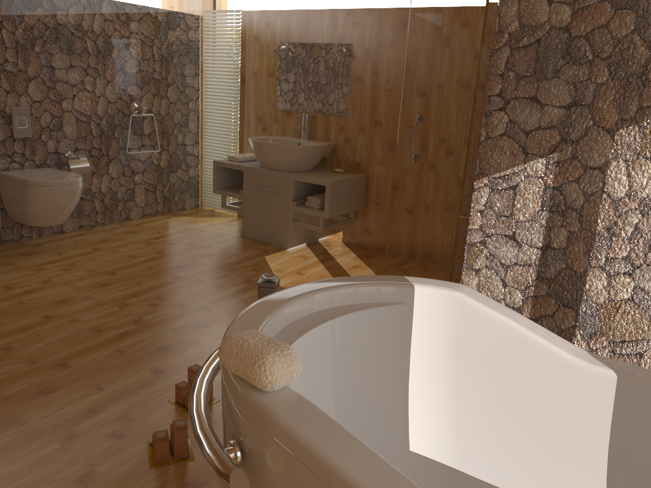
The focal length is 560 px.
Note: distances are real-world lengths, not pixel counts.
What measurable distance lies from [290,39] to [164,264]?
205 centimetres

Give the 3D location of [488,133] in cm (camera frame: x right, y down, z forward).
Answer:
(71, -48, 245)

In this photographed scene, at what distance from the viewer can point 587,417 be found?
142 centimetres

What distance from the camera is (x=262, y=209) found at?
4.30 metres

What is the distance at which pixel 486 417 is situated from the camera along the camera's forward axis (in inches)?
61.5

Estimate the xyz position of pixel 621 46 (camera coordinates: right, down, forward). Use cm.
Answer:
(111, -74, 211)

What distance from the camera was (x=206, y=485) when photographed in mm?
1753

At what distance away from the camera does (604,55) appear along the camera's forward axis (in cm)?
215

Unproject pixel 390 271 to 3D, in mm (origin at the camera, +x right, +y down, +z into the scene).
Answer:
(395, 169, 3455)

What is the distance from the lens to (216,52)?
4.92 metres

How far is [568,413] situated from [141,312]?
2.20 m

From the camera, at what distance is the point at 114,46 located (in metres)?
4.29

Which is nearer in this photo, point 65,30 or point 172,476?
point 172,476

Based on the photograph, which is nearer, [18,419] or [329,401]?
[329,401]

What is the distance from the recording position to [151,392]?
2239 mm

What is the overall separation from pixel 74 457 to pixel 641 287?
2167 mm

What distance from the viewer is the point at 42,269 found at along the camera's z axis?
138 inches

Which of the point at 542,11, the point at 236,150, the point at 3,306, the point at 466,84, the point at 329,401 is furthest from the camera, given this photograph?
the point at 236,150

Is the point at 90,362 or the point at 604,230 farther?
the point at 90,362

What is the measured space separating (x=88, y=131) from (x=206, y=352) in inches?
97.7

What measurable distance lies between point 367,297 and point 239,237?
9.83ft

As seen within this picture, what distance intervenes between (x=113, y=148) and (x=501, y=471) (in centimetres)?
388

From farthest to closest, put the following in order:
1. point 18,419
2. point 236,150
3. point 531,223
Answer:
point 236,150, point 531,223, point 18,419
